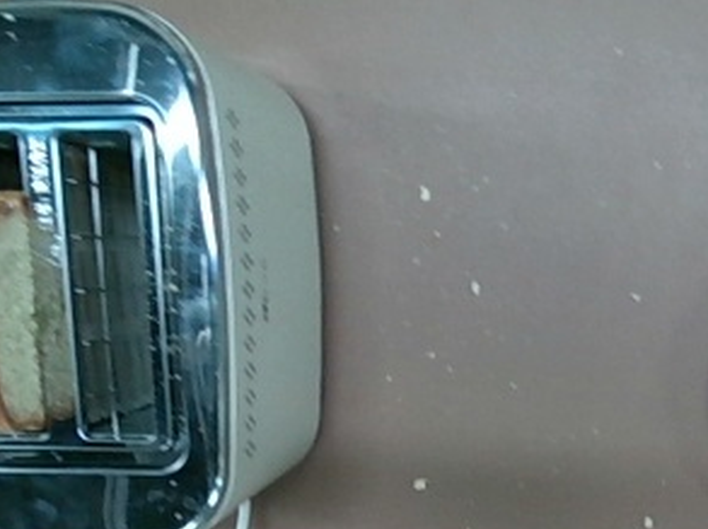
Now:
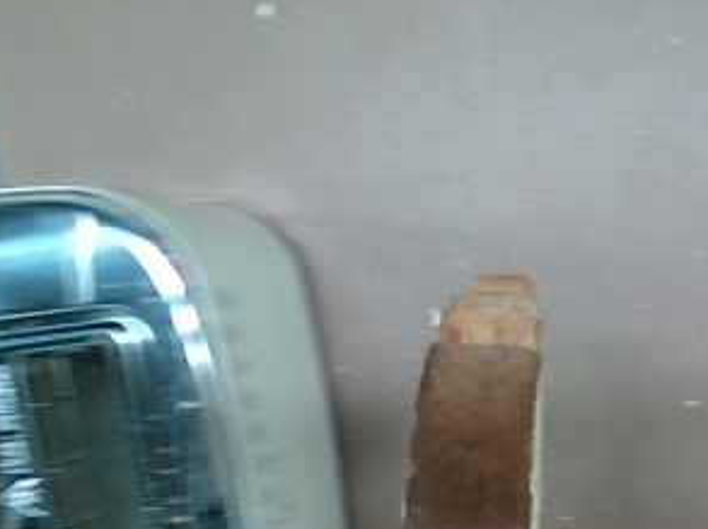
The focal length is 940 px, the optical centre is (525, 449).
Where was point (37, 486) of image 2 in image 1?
[59, 243]
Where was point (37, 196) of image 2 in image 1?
[94, 5]
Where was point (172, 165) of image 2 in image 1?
[213, 33]
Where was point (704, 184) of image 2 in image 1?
[667, 103]
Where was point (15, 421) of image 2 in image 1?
[50, 187]
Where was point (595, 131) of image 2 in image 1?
[578, 45]
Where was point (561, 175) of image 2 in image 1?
[544, 80]
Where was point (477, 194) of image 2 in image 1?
[469, 89]
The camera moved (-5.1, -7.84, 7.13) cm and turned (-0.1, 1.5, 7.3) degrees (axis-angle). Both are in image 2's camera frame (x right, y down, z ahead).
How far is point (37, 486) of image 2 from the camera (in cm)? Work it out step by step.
Same point in image 1: (59, 243)
Lens distortion: small
Without the rotation = (59, 243) rotated by (0.1, -1.5, -7.3) degrees = (5, 302)
Parallax in y = 302 − 486 = -184 px
Pixels from centre = 302 − 449 = -147 px
Depth = (focal length × move down − pixels from centre × move ahead) / parallax = (940 × (-7.84) − (-147) × 7.13) / (-184) = (-7369.6 − (-1048.11)) / (-184) = -6321.49 / (-184) = 34.4 cm
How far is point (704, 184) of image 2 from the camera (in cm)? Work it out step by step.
Same point in image 1: (667, 103)
Lens distortion: small
Without the rotation = (667, 103) rotated by (0.1, -1.5, -7.3) degrees = (597, 89)
Parallax in x = 597 − 704 = -107 px
Pixels from centre = 597 − 525 = 72 px
Depth = (focal length × move right − pixels from centre × move ahead) / parallax = (940 × (-5.1) − 72 × 7.13) / (-107) = (-4794 − 513.36) / (-107) = -5307.36 / (-107) = 49.6 cm
